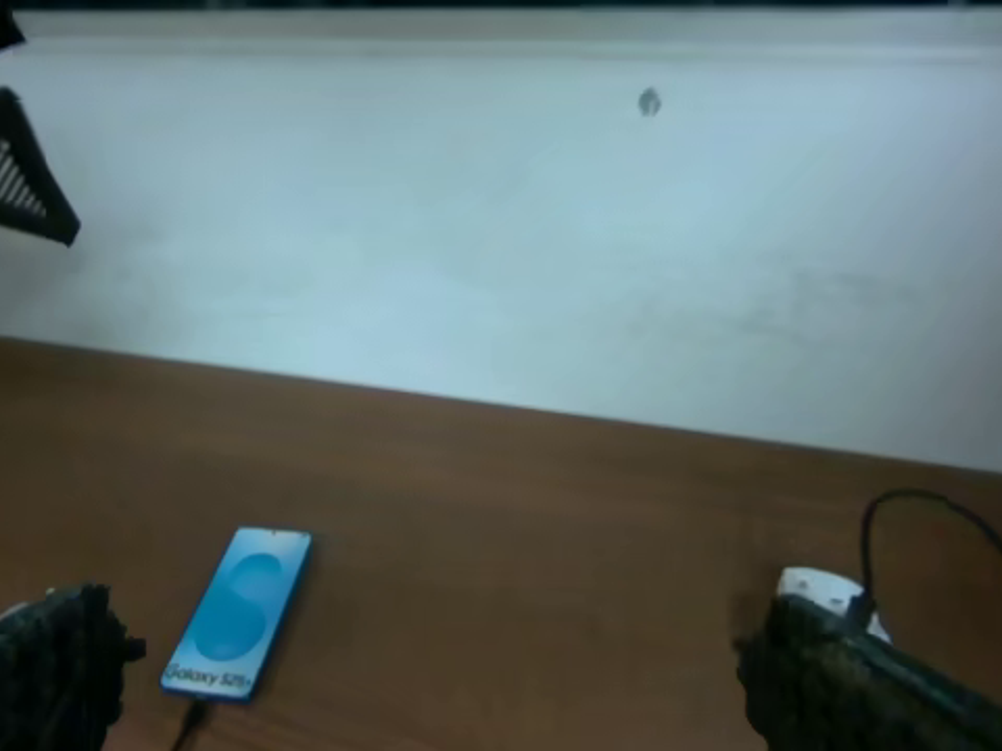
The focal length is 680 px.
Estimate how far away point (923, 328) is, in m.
0.61
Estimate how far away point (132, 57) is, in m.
0.66
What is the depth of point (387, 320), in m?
0.76
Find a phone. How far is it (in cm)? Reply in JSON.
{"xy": [218, 660], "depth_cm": 51.1}
